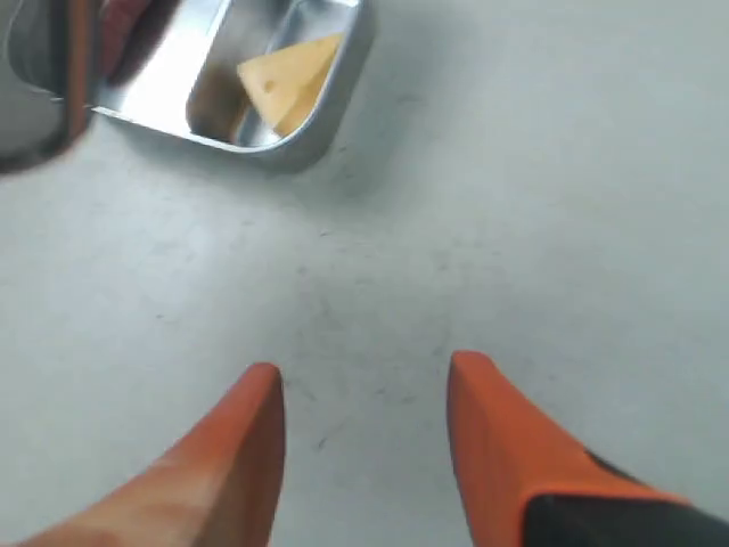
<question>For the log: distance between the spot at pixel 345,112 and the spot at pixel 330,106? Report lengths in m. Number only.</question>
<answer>0.043</answer>
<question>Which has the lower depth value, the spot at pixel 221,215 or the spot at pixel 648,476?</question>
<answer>spot at pixel 648,476</answer>
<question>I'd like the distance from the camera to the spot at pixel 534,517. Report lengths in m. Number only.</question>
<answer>0.067</answer>
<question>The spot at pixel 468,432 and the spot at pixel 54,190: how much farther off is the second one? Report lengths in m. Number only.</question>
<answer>0.293</answer>
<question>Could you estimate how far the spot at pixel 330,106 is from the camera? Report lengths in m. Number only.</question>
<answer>0.315</answer>
